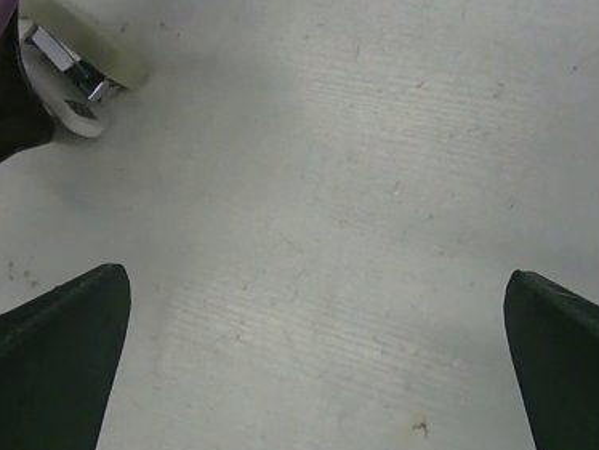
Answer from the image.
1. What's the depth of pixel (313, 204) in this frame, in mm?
318 mm.
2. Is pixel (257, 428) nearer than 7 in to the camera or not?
No.
